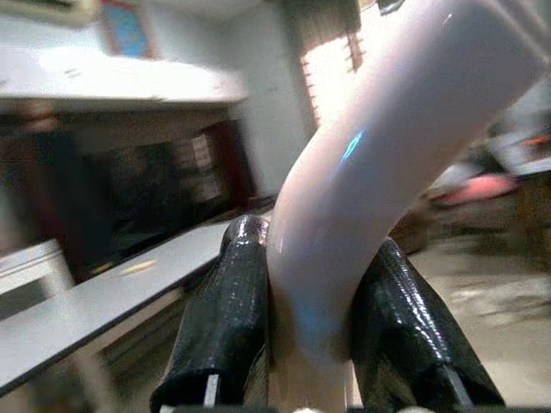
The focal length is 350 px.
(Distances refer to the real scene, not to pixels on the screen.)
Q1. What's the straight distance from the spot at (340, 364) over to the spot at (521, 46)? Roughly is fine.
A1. 8 cm

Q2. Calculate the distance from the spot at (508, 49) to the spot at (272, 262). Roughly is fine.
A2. 7 cm

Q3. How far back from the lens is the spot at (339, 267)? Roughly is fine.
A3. 6 cm

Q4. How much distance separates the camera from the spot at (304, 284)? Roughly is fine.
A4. 7 cm

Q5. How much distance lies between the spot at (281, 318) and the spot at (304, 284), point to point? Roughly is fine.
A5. 1 cm

